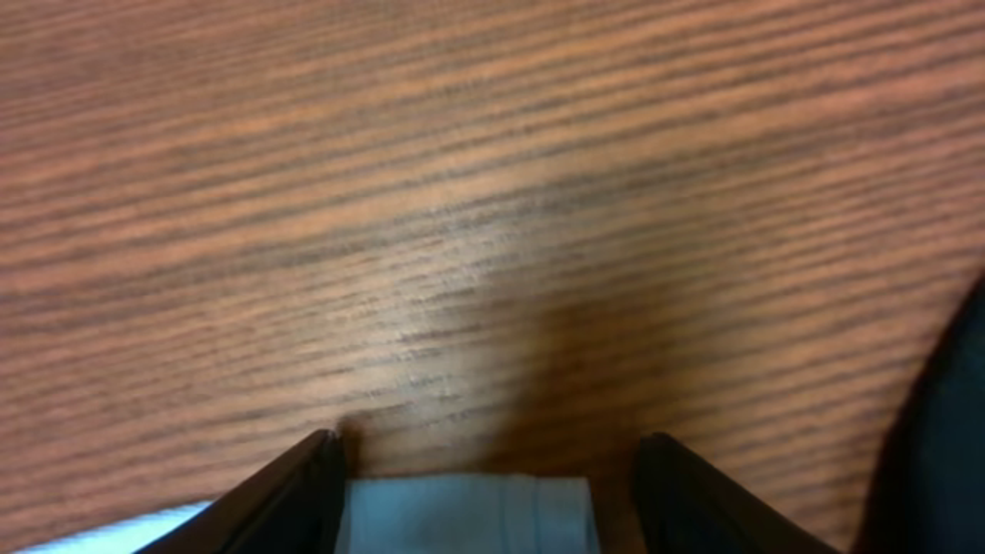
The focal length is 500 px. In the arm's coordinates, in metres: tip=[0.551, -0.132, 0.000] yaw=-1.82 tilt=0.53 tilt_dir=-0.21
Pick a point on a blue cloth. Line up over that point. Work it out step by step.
Blue cloth: pixel (477, 514)
Going straight down, the gripper lands at: (487, 451)
Offset right in the picture ≈ -0.002 m
Offset up in the picture ≈ -0.012 m
Picture right, in the arm's axes = (cos(yaw), sin(yaw)) = (cos(-1.82), sin(-1.82)) = (-0.247, -0.969)
Picture up, in the arm's axes = (-sin(yaw), cos(yaw)) = (0.969, -0.247)
Move = offset right × picture right + offset up × picture up = -0.002 × (-0.247, -0.969) + (-0.012) × (0.969, -0.247) = (-0.011, 0.005) m
New position = tip + move = (0.551, -0.132) + (-0.011, 0.005) = (0.540, -0.127) m
Length of the move = √((-0.011)² + 0.005²) = 0.012 m
Lined up to begin with (within 0.02 m)? 0.012 < 0.02, so yes
